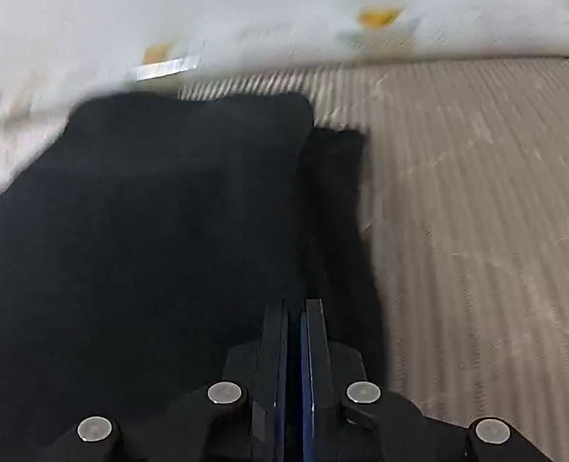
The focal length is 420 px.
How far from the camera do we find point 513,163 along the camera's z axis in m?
0.257

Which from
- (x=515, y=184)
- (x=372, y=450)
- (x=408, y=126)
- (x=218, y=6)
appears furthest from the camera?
(x=218, y=6)

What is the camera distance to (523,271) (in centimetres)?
19.6

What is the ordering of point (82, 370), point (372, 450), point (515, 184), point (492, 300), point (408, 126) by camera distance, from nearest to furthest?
point (372, 450), point (82, 370), point (492, 300), point (515, 184), point (408, 126)

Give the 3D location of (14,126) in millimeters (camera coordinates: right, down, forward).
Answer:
(-357, -132, 451)

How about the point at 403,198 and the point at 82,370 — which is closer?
the point at 82,370

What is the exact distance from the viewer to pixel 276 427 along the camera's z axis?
70 mm

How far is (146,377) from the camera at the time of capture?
0.145 m

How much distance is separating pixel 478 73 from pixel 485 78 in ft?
0.042

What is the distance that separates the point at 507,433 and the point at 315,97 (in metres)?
0.344

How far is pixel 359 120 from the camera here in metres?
0.326

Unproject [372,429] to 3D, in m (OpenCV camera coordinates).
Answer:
(0.016, 0.037, 0.069)

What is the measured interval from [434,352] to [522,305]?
0.054 meters

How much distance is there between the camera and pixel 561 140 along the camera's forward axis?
0.266m

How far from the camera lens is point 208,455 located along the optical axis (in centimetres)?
6.3

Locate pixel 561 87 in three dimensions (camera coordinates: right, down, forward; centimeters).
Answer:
(27.1, -13.8, 32.3)

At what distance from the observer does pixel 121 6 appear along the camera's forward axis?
1.419 ft

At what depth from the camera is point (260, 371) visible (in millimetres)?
84

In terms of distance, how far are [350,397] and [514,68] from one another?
0.416 m

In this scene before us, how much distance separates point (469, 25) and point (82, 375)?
0.469m

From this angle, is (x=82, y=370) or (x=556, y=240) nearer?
(x=82, y=370)

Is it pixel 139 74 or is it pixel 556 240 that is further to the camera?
pixel 139 74

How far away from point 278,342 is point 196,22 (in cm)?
45.7
